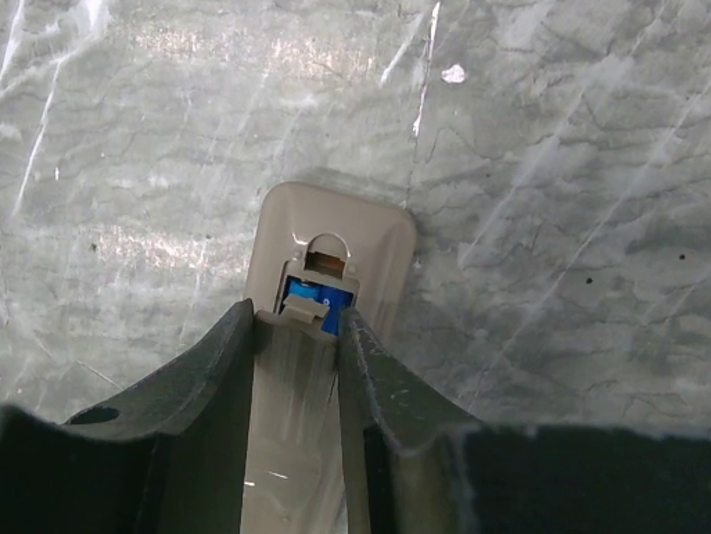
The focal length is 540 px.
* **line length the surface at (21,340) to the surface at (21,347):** 0.003 m
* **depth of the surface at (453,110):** 0.171 m
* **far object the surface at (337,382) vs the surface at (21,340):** The surface at (21,340)
